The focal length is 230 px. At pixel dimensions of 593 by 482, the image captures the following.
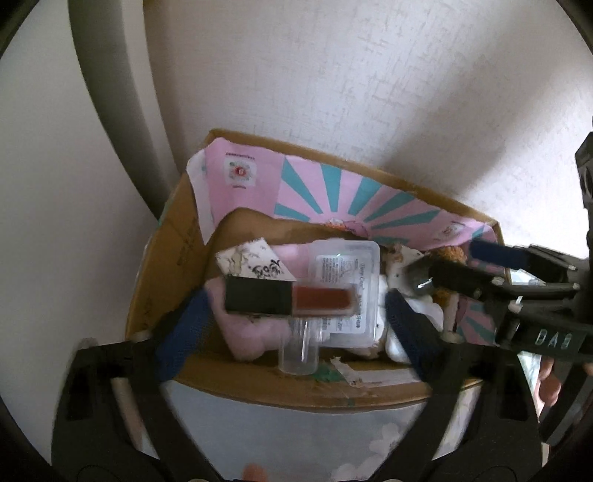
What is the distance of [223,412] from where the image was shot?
17.3cm

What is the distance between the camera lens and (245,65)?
0.146m

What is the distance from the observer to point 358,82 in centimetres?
14.6

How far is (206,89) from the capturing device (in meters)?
0.168

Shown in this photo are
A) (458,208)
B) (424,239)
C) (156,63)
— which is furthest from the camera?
(424,239)

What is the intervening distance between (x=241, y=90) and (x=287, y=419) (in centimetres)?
32.1

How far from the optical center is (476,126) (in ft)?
0.464

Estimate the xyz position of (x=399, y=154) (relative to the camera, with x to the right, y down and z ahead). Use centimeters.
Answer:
(10.2, -7.8, 19.6)

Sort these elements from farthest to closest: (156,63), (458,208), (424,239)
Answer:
(424,239) > (458,208) > (156,63)

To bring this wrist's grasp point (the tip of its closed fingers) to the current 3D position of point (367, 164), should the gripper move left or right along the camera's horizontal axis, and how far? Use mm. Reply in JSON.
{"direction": "right", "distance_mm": 74}

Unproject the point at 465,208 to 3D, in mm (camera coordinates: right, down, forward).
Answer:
(197, -31, 209)

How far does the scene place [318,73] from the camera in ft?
0.478

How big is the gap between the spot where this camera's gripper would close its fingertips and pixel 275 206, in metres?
0.144

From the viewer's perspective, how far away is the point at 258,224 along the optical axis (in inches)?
10.25

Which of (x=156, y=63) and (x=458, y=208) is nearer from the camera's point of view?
(x=156, y=63)

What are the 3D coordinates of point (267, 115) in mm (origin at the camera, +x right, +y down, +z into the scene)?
(-25, -110, 188)

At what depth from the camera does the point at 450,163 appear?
0.185 m

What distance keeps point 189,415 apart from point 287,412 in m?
0.103

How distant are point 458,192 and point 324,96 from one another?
18.4 cm

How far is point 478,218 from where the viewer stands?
212 mm

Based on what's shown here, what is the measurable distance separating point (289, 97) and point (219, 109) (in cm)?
7.0

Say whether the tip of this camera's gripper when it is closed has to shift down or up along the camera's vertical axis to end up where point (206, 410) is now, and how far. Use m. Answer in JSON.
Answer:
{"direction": "down", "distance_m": 0.144}

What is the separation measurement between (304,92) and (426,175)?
149 mm

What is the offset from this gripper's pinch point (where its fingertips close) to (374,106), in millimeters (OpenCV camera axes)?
(67, -142, 30)

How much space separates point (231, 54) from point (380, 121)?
13.9 centimetres

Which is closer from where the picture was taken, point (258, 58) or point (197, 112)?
point (258, 58)

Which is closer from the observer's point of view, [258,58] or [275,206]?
[258,58]
